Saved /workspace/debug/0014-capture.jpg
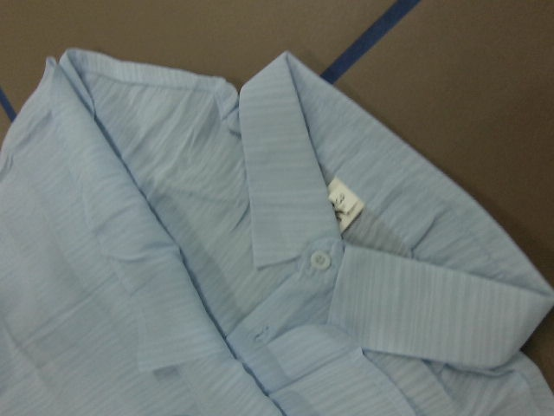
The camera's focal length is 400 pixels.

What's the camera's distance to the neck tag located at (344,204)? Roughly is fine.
24 centimetres
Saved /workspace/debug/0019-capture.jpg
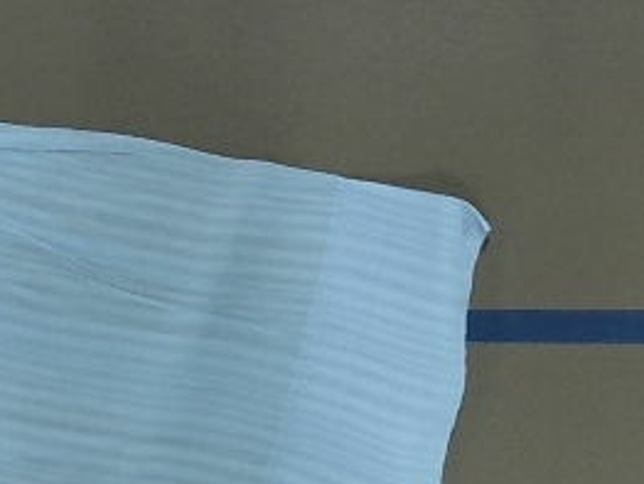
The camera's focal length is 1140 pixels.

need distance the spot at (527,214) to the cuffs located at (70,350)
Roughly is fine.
14 centimetres
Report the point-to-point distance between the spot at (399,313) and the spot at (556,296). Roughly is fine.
5 centimetres
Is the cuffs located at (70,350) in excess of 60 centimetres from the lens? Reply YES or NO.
NO
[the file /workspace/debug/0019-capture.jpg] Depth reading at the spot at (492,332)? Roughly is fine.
34 centimetres
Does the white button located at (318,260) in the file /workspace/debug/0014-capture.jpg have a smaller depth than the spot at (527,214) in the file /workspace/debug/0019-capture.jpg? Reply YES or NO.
YES
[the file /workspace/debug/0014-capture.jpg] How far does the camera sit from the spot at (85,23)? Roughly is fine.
32 centimetres
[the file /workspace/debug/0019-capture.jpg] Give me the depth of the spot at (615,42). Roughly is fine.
34 centimetres
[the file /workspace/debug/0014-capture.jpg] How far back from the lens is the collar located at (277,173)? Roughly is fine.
25 centimetres
